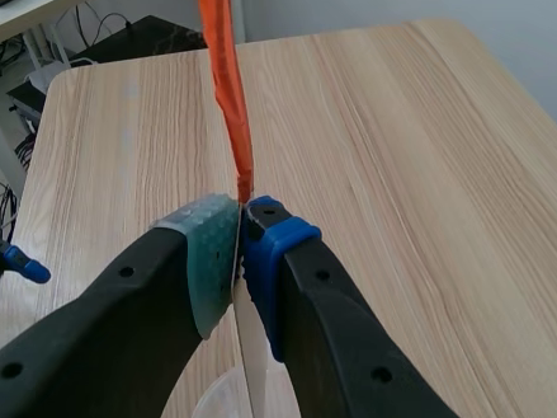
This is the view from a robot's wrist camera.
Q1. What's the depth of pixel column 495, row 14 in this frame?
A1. 72.2 centimetres

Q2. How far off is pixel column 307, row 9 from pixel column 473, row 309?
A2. 87.1 centimetres

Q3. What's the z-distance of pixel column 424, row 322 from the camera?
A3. 40.4 centimetres

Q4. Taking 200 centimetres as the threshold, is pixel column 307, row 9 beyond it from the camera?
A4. no

